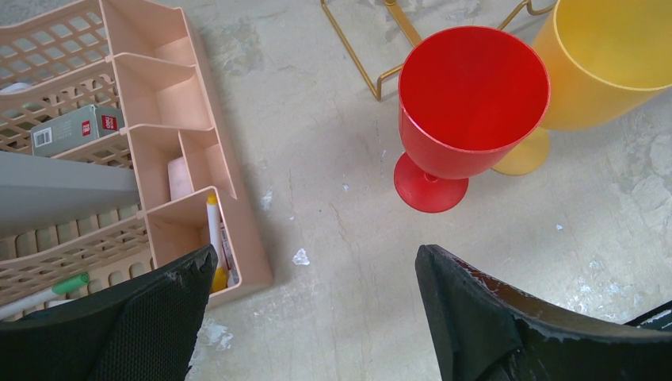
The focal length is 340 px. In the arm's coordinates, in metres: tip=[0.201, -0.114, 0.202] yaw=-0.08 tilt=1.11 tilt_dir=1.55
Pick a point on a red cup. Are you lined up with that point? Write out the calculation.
Red cup: at (475, 86)
Spot straight below the gripper: (354, 274)
Offset right in the image ≈ 0.095 m
Offset up in the image ≈ 0.122 m
Image right, in the arm's axes = (cos(yaw), sin(yaw)) = (cos(-0.08), sin(-0.08)) = (0.997, -0.080)
Image up, in the arm's axes = (-sin(yaw), cos(yaw)) = (0.080, 0.997)
Move = offset right × image right + offset up × image up = 0.095 × (0.997, -0.080) + 0.122 × (0.080, 0.997) = (0.104, 0.114) m
Target = tip + move = (0.201, -0.114) + (0.104, 0.114) = (0.305, 0.000) m
Distance to move = √(0.104² + 0.114²) = 0.154 m
Lined up (within 0.02 m)? 0.154 ≥ 0.02, so no
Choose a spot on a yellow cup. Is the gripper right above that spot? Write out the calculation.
Yellow cup: at (603, 41)
Spot straight below the gripper: (354, 274)
Offset right in the image ≈ 0.189 m
Offset up in the image ≈ 0.156 m
Image right, in the arm's axes = (cos(yaw), sin(yaw)) = (cos(-0.08), sin(-0.08)) = (0.997, -0.080)
Image up, in the arm's axes = (-sin(yaw), cos(yaw)) = (0.080, 0.997)
Move = offset right × image right + offset up × image up = 0.189 × (0.997, -0.080) + 0.156 × (0.080, 0.997) = (0.201, 0.140) m
Target = tip + move = (0.201, -0.114) + (0.201, 0.140) = (0.402, 0.026) m
Distance to move = √(0.201² + 0.140²) = 0.245 m
Lined up (within 0.02 m)? 0.245 ≥ 0.02, so no
